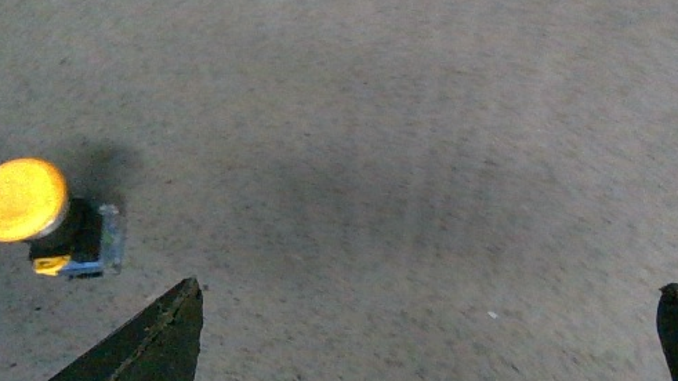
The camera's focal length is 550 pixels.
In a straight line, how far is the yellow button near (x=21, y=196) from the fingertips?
I'd put it at 20.6 cm.
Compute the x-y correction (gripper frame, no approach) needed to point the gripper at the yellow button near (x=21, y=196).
The gripper should go 16.1 cm to the left and 5.3 cm down.
